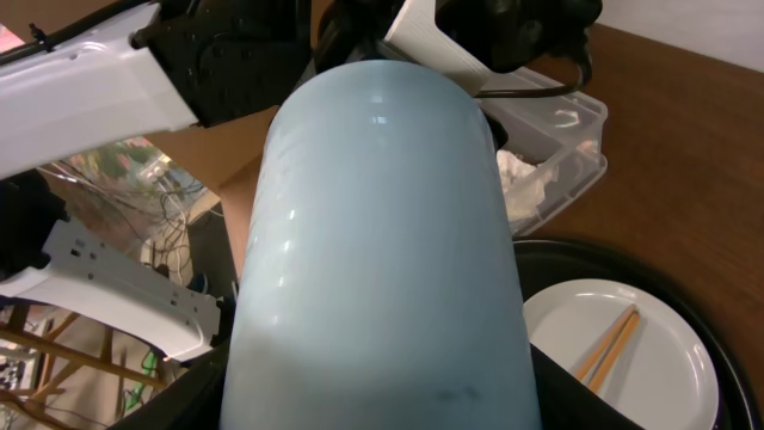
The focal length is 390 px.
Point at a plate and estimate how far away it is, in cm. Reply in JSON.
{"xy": [659, 388], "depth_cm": 36.2}
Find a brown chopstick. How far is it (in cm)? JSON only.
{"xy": [616, 327], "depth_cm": 40.3}
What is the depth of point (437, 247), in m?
0.07
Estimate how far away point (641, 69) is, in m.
0.59
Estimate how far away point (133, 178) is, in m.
2.52
